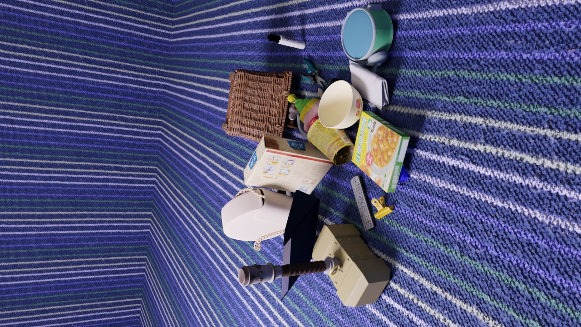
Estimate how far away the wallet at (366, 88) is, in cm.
97.4
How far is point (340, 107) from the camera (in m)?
0.981
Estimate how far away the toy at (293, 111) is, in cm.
129.0
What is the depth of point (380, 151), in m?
0.929
